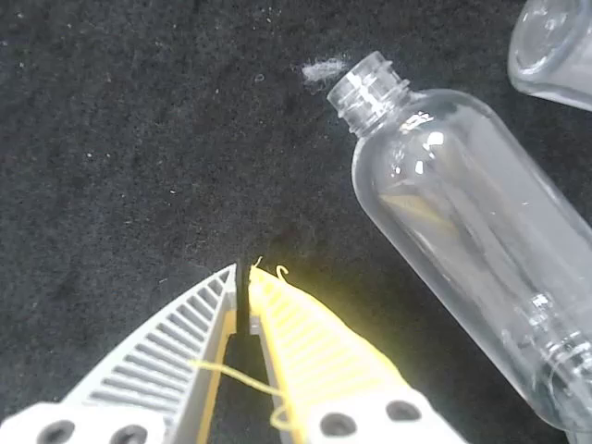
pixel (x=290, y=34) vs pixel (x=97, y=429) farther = Pixel (x=290, y=34)
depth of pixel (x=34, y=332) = 15.0cm
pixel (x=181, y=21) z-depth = 15.2cm
